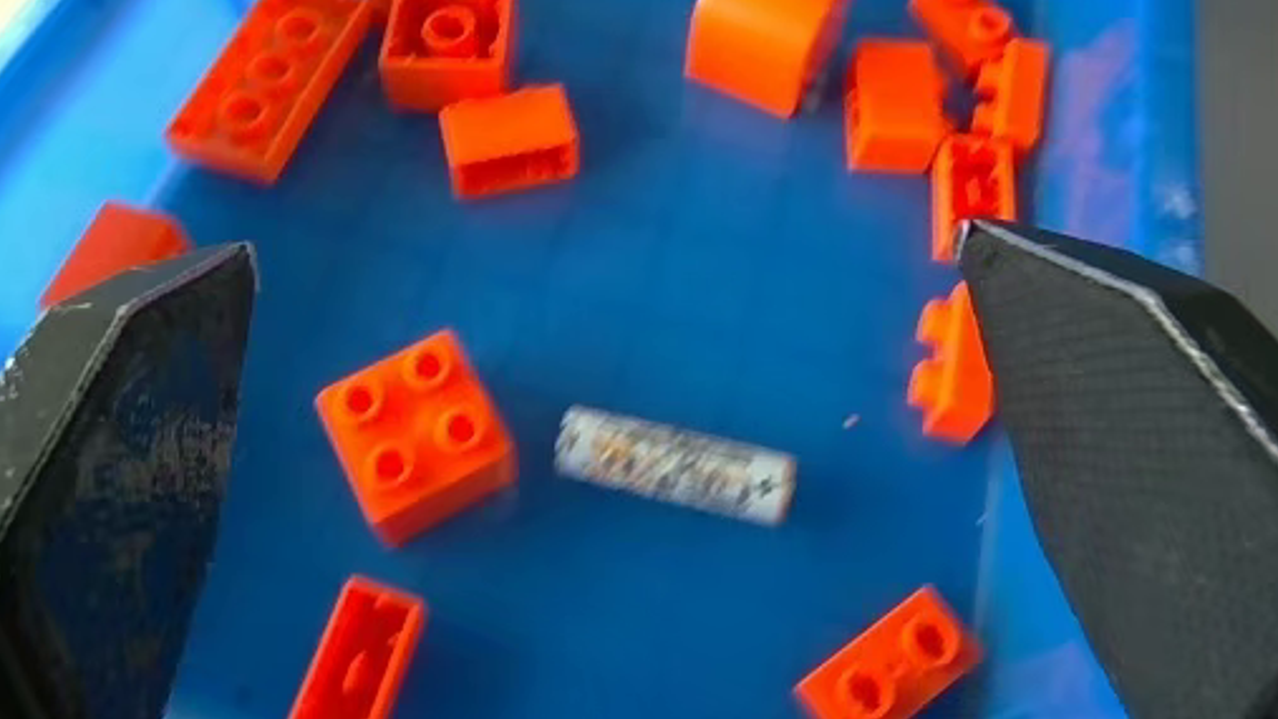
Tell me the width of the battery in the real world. Something like 15 mm.
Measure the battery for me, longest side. My estimate is 45 mm.
